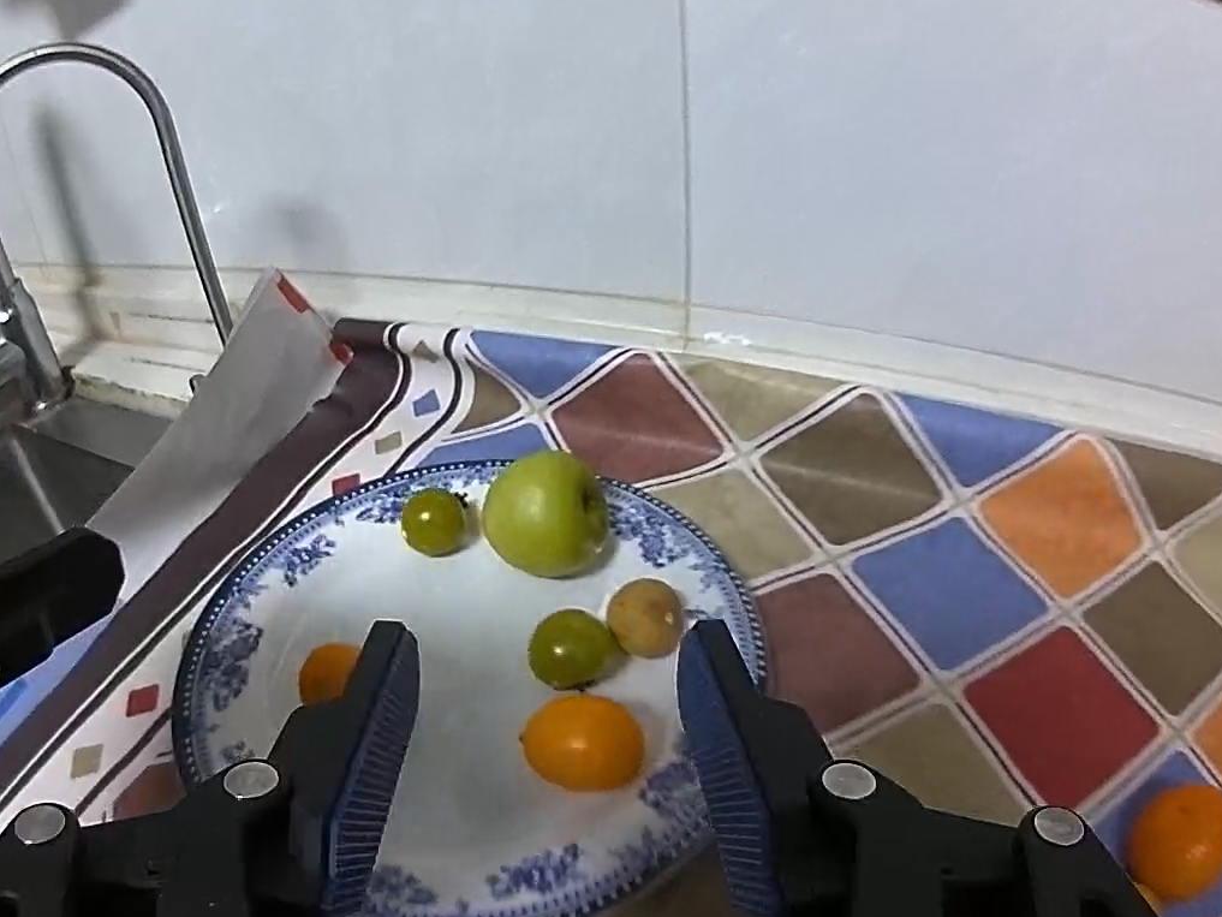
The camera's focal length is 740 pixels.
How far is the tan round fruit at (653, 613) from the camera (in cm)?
26.3
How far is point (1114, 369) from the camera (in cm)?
27.7
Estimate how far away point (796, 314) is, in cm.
33.6
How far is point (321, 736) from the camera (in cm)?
8.8
